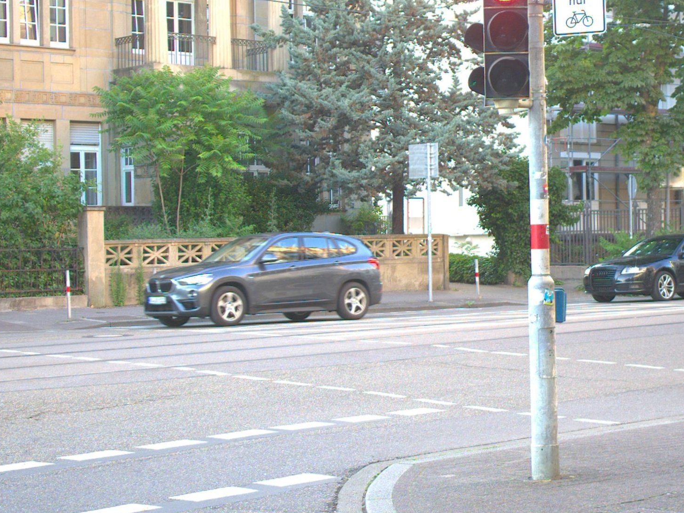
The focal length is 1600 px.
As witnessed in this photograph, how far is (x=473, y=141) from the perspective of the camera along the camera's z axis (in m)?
38.0

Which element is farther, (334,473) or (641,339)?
(641,339)

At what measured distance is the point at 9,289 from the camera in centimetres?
3248

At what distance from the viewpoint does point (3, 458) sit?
11281 mm

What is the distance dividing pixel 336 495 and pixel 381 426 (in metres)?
3.41

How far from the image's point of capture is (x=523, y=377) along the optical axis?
55.3ft

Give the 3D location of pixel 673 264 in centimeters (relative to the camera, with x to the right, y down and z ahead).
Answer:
(703, 17, 3379)

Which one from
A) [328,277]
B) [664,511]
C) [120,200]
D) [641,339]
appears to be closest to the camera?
[664,511]

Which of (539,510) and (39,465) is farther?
(39,465)

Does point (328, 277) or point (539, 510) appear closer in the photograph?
point (539, 510)

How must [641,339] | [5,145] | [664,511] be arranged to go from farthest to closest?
[5,145]
[641,339]
[664,511]

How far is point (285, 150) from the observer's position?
40.1 m

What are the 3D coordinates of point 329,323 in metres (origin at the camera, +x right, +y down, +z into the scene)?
(-0.21, 1.10, 26.54)

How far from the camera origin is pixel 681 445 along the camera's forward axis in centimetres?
1125

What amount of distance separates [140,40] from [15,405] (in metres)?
27.1

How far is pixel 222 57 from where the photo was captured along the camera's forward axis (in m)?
43.0

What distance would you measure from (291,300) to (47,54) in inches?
577

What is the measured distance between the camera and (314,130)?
126 feet

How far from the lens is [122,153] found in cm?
4074

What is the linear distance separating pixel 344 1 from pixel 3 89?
8499 millimetres

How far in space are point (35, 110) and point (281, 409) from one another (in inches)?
1037

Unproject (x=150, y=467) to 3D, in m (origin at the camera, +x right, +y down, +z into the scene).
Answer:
(-1.27, 1.39, 10.69)

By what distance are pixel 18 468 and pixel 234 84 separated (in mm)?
30628
